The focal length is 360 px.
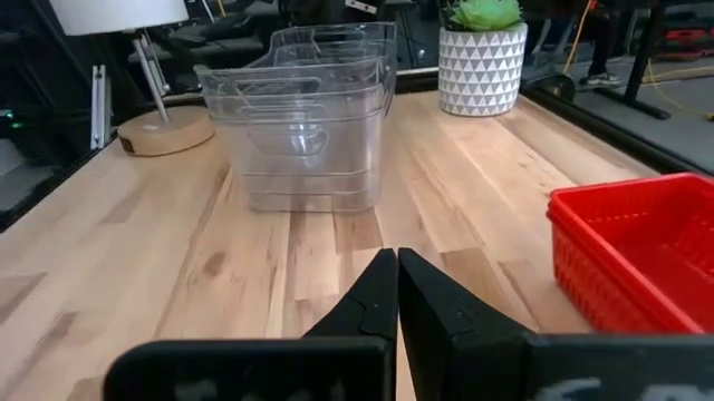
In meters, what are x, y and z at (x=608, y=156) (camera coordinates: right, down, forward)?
(0.309, -0.057, 0.452)

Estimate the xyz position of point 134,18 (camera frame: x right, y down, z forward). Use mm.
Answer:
(-296, -238, 464)

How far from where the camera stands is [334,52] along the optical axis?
0.531 m

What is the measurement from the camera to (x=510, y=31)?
53.0 centimetres

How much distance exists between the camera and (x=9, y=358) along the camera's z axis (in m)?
0.259

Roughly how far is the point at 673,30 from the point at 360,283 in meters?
5.130

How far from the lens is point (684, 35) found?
370.3cm

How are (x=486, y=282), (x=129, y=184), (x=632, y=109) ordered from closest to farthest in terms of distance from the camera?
(x=486, y=282)
(x=129, y=184)
(x=632, y=109)

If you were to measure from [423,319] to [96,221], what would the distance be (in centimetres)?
46.1

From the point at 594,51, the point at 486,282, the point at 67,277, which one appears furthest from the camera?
the point at 594,51

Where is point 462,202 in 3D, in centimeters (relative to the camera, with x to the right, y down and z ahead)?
(10.7, 0.0, 38.9)

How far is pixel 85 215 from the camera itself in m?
0.423

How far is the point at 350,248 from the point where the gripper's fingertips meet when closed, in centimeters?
23.1

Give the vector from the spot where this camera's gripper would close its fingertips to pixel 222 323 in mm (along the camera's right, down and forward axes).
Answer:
(-117, 74, 163)

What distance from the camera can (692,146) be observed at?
2367 mm

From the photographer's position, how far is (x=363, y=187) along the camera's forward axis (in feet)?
1.212

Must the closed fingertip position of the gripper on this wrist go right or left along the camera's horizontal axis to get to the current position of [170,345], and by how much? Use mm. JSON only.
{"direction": "left", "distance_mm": 29}

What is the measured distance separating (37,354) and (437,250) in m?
0.318

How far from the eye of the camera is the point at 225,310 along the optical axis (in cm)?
28.4

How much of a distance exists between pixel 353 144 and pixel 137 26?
36.4cm

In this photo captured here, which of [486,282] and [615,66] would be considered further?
[615,66]

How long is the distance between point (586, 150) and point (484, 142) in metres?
0.128

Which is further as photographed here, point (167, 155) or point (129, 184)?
point (167, 155)

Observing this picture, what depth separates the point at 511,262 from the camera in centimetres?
30.6

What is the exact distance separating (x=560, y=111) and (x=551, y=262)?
37.3 cm

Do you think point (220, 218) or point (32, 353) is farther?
point (220, 218)

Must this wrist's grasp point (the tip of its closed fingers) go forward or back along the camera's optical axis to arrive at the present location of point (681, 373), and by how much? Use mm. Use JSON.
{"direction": "back", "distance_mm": 74}
